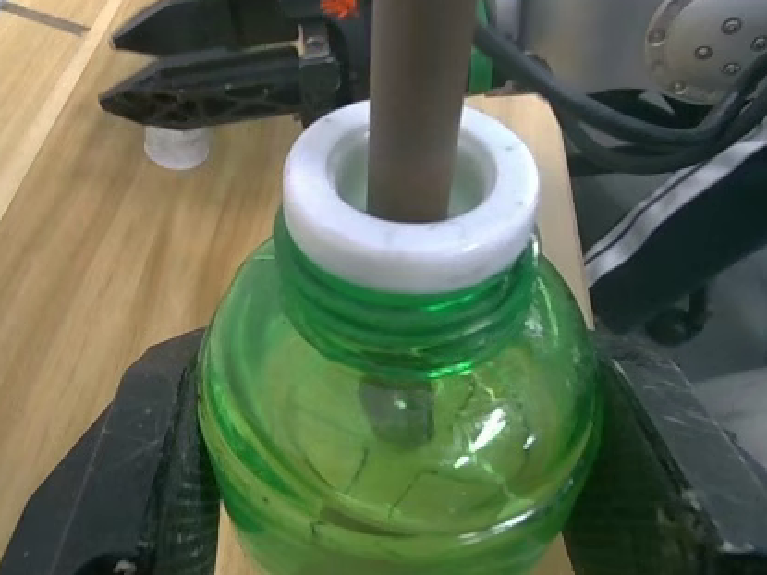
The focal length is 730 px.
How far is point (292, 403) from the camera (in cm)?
6.8
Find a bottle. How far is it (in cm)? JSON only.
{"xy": [400, 387], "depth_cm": 6.6}
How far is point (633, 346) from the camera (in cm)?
7.9
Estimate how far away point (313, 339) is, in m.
0.066
